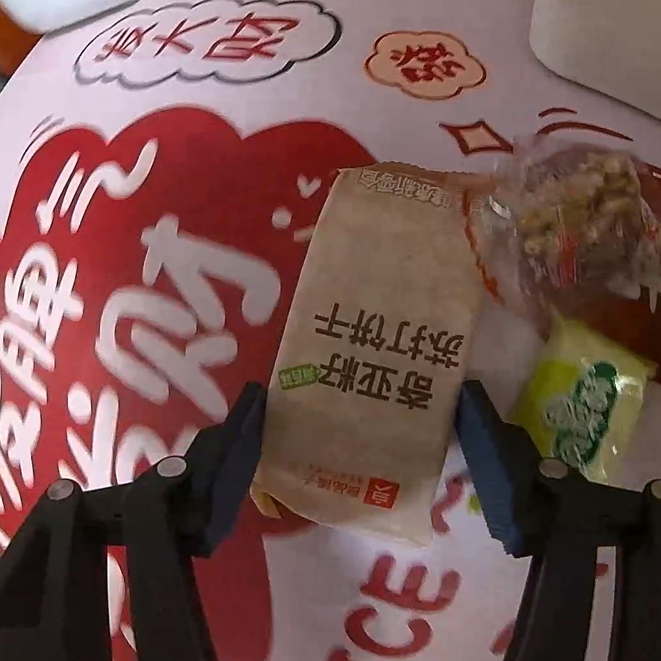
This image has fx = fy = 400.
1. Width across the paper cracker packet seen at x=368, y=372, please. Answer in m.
About 0.054 m across.
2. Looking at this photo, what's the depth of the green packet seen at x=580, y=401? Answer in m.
Somewhere near 0.103 m.
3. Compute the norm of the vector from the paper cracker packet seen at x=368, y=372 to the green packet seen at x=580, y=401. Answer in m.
Approximately 0.066 m.
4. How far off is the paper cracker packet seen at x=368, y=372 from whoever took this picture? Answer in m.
It's roughly 0.112 m from the lens.
